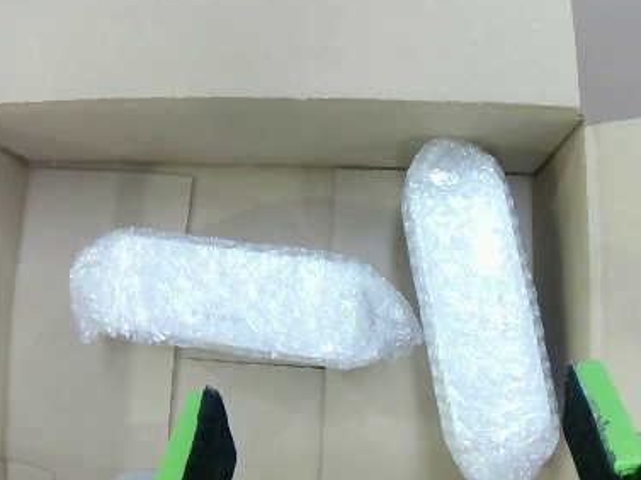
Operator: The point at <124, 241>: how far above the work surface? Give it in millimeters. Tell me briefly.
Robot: Measured up from the work surface, the point at <124, 241> is at 79 millimeters.
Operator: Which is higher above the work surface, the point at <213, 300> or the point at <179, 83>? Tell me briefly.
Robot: Of the point at <213, 300> and the point at <179, 83>, the point at <179, 83> is higher.
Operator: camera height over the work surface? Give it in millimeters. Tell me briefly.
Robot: The lens's height over the work surface is 371 millimeters.
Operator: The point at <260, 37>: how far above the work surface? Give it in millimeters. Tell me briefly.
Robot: Measured up from the work surface, the point at <260, 37> is at 108 millimeters.
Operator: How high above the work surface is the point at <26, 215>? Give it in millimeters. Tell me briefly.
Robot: The point at <26, 215> is 0 millimeters above the work surface.
